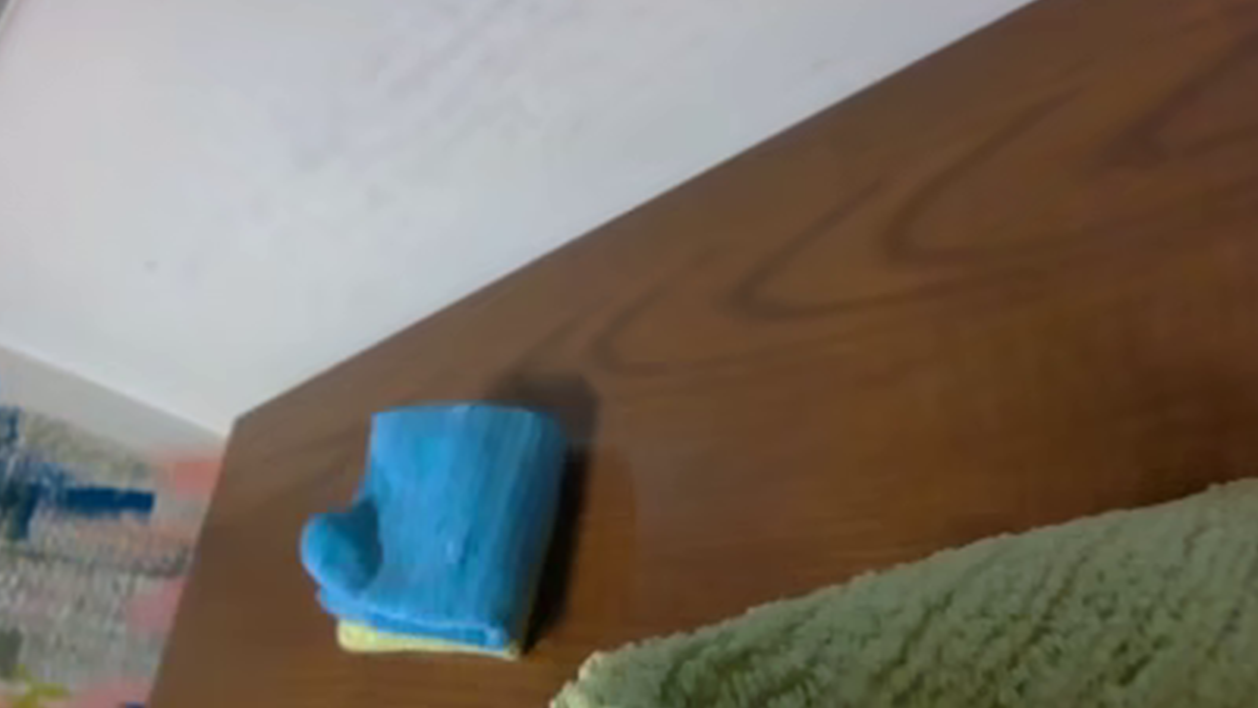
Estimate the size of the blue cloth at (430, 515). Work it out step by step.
Actual size ≈ 13.2 cm
Edges: (409, 633), (450, 407)
Size in pixels = √((450 - 409)² + (633 - 407)²) = 230 px
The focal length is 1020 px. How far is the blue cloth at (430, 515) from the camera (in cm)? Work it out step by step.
Distance = focal length × actual size / size in pixels = 1020 × 13.2 / 230 = 58.5 cm
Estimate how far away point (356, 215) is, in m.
0.801
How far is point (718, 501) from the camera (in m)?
0.505
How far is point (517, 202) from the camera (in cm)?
73.3
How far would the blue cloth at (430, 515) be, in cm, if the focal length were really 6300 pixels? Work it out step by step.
Distance = focal length × actual size / size in pixels = 6300 × 13.2 / 230 = 361.6 cm
